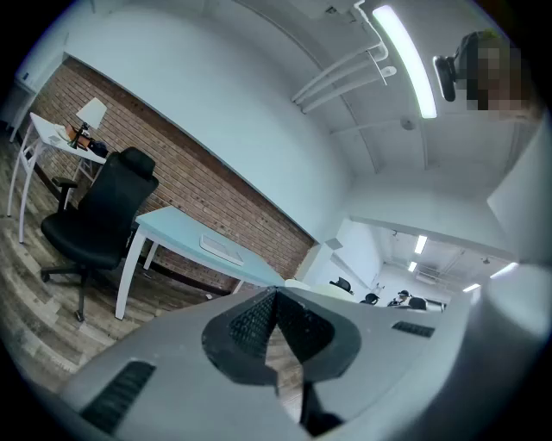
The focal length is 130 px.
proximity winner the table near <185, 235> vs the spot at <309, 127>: the table near <185, 235>
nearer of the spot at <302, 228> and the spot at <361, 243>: the spot at <302, 228>
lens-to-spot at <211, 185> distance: 1.35 m
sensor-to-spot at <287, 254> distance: 2.13 m
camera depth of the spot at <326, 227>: 2.33 m
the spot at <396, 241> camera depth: 3.84 m
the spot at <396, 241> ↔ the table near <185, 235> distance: 5.98 m
